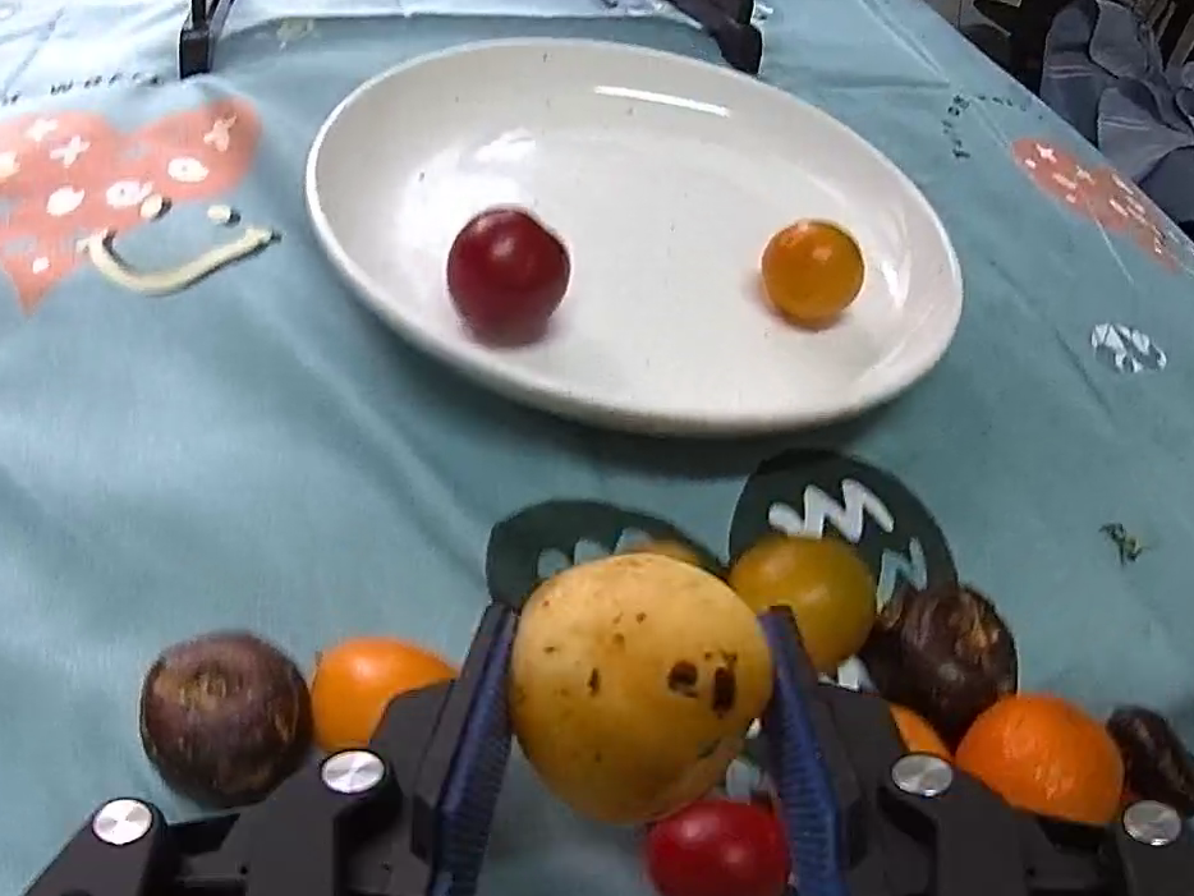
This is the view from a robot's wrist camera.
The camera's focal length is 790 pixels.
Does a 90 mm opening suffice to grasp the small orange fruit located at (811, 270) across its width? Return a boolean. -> true
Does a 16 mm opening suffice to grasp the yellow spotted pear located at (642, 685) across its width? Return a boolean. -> false
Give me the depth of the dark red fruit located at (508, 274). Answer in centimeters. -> Maybe 22.9 cm.
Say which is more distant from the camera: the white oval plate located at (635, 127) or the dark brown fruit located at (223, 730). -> I think the white oval plate.
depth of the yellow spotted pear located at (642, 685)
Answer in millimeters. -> About 96 mm from the camera.
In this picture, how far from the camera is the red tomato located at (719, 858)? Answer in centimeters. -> 14.5 cm from the camera.
